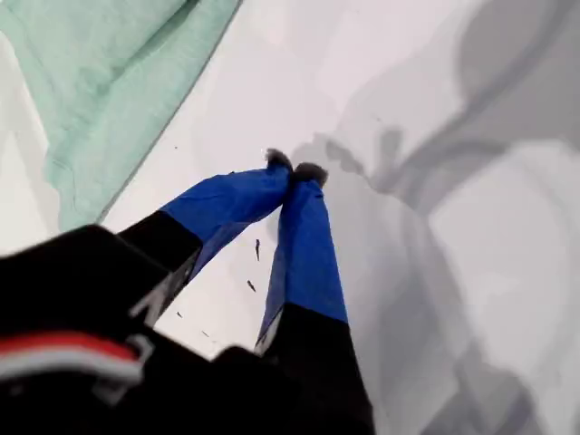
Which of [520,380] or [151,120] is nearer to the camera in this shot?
[520,380]

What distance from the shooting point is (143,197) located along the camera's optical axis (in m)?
0.285

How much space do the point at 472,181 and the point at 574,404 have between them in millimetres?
85

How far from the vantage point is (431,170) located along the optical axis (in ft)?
0.577

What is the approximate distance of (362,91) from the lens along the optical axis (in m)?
0.190

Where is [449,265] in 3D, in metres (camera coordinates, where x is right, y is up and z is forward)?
(0.064, -0.019, 0.176)

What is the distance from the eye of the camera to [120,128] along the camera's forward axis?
27.4 cm

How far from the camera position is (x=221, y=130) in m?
0.239

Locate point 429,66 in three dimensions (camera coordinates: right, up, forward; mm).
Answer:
(55, 58, 173)

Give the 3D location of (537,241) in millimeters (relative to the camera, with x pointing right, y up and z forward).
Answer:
(88, -8, 157)

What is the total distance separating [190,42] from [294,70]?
61mm

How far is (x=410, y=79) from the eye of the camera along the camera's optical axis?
17.7 cm

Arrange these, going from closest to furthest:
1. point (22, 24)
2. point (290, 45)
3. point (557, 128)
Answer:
point (557, 128), point (290, 45), point (22, 24)

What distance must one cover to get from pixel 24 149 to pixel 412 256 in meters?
0.333

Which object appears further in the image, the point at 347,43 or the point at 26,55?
the point at 26,55

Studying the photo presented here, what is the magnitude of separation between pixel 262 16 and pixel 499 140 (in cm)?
12.5

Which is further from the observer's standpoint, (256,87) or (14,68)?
(14,68)

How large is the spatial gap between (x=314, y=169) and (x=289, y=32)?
65 mm

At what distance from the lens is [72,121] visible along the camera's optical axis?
0.977 ft

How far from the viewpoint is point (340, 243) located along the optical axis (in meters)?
0.203

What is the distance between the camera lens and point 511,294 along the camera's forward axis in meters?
0.164

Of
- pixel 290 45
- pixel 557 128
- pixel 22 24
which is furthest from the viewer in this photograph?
pixel 22 24
